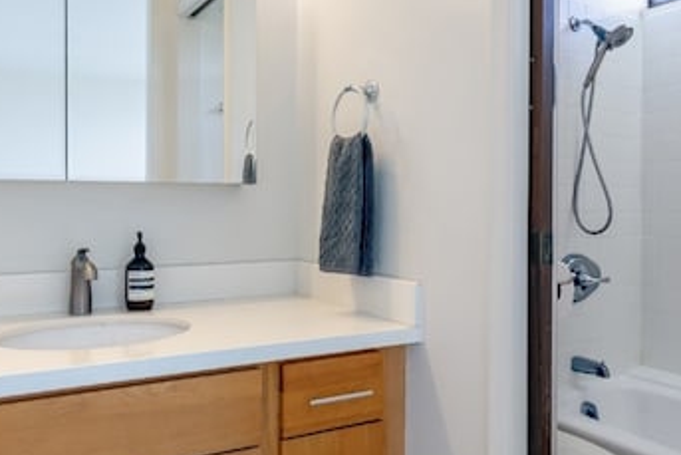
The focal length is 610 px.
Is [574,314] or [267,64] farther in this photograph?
[267,64]

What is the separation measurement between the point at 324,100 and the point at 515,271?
84 cm

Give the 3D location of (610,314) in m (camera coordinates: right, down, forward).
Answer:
(0.63, 0.20, 1.51)

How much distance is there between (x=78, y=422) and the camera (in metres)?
1.11

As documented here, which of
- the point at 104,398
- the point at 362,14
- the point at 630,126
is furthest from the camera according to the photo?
the point at 362,14

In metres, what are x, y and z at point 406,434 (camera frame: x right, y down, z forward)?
(0.16, 0.51, 1.56)

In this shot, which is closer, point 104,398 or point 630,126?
point 104,398

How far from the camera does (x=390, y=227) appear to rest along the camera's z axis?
1.60m

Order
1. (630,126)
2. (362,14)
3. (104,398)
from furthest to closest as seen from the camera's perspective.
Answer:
(362,14)
(630,126)
(104,398)

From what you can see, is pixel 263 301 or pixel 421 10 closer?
pixel 421 10

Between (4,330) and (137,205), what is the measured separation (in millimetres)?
499

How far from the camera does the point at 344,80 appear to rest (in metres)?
1.78

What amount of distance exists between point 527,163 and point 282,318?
2.36 feet

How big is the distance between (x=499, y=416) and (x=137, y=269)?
99 centimetres

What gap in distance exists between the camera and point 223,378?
1280 millimetres

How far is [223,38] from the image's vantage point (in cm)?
183

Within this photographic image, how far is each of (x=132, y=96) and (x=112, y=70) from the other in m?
0.09

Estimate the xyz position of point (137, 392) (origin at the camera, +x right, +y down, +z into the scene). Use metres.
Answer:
(-0.40, 0.32, 1.17)

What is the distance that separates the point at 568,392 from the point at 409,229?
507mm

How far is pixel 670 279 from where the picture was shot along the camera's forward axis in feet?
4.90

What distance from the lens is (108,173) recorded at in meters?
1.63

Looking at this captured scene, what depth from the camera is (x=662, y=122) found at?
4.67 ft

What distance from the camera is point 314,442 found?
1407mm
